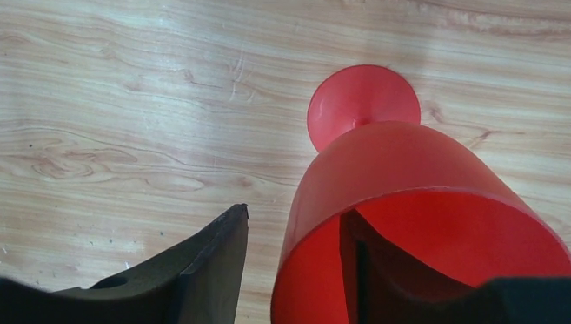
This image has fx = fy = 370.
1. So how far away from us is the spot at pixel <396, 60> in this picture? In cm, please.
Approx. 22.6 cm
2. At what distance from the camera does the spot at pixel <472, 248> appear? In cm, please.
Approx. 13.6 cm
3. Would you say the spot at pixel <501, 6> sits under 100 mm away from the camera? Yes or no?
No
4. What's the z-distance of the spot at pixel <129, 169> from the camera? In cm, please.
Approx. 28.2 cm
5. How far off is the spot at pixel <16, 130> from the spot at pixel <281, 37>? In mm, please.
Approx. 202 mm
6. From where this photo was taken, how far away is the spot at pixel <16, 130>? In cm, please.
Approx. 27.6 cm
